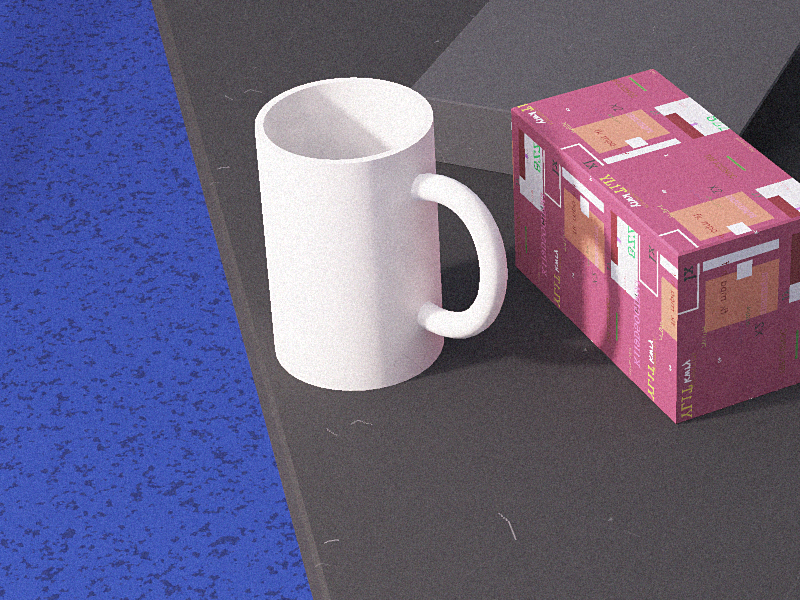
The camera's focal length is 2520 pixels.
Query: what's the real distance the mug near (363, 234) to the box near (661, 240)
Give it in centimetres.
Result: Roughly 10.9cm in a straight line.
Query: Depth estimate for the box near (661, 240), please. Give it in centimetres.
Result: Approximately 89.4cm.
Query: Which one is farther, camera-wise: the mug near (363, 234) or the spot at (525, 63)?
Result: The more distant is the spot at (525, 63).
